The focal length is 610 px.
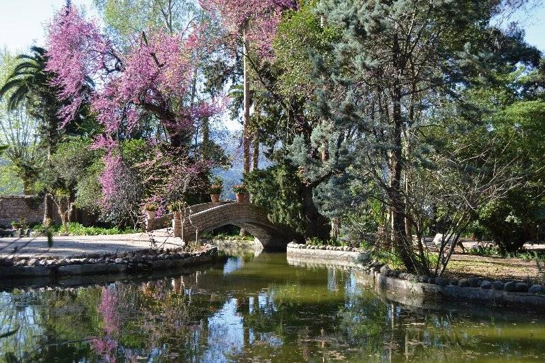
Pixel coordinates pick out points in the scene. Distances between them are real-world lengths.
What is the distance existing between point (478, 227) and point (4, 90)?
2170 centimetres

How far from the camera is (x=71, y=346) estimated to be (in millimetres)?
7414

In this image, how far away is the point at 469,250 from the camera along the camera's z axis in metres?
17.6

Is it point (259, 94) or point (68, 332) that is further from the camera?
point (259, 94)

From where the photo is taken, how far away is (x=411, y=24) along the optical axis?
11555mm

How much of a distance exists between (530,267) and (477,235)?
5.97 m

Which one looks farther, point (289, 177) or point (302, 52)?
point (289, 177)

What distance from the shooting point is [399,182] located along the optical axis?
12125 millimetres

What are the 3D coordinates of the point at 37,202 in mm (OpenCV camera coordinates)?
(-2816, 253, 7316)

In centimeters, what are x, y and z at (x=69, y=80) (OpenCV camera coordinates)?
(-735, -368, 2211)

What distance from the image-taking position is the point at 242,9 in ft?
70.0

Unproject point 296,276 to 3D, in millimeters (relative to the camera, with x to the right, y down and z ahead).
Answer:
(580, 2353, 15039)

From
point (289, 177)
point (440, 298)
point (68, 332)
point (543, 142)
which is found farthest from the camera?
point (289, 177)

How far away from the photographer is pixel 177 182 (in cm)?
2216

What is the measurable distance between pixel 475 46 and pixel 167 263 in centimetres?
898

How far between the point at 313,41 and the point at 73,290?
9.53m

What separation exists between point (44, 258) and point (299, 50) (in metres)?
8.84

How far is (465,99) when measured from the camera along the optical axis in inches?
477

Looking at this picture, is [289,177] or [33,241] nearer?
[33,241]

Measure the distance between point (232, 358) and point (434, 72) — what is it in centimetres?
773

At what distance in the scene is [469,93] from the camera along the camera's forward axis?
15344 millimetres

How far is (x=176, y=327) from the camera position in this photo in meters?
8.66

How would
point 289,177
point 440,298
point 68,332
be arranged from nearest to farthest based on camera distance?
1. point 68,332
2. point 440,298
3. point 289,177
